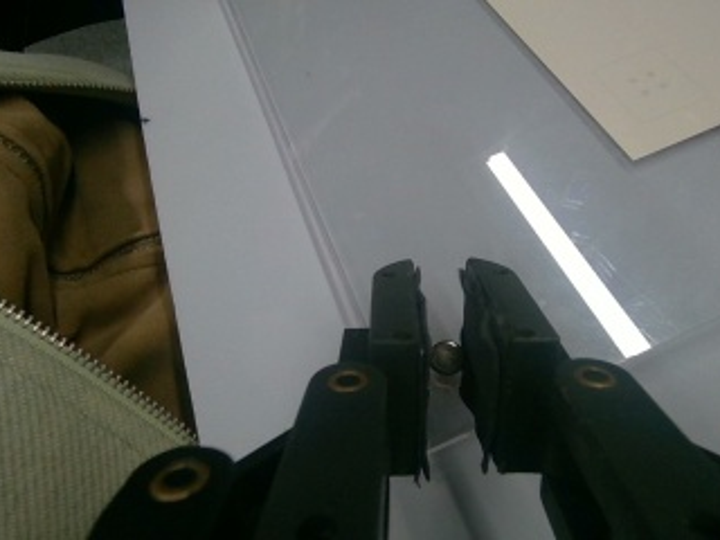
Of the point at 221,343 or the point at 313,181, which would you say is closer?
the point at 221,343

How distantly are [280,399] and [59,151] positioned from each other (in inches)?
5.83

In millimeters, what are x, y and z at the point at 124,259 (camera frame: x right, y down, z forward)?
(-89, -4, 193)

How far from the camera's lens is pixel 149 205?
0.672ft

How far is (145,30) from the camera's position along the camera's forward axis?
8.15 inches

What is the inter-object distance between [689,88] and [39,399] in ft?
0.674

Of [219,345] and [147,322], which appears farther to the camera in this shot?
[147,322]

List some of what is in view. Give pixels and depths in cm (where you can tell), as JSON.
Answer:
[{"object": "small metal stud", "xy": [444, 358]}, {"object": "plate", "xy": [406, 136], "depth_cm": 15.5}, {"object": "sheet", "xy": [698, 57], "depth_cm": 14.9}]

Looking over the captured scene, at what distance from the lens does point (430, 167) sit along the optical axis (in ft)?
0.485

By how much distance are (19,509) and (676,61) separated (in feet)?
0.730

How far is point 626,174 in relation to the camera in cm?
13.4

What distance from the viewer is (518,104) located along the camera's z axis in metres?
0.154

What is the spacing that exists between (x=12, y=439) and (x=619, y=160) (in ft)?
0.576

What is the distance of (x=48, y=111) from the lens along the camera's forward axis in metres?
0.213

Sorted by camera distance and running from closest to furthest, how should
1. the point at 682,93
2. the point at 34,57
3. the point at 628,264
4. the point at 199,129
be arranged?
the point at 628,264, the point at 682,93, the point at 199,129, the point at 34,57

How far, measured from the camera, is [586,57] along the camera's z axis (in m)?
0.157

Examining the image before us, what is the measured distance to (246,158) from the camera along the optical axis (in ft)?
0.528

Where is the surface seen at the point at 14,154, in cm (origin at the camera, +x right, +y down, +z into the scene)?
(-11.6, -3.9, 17.3)
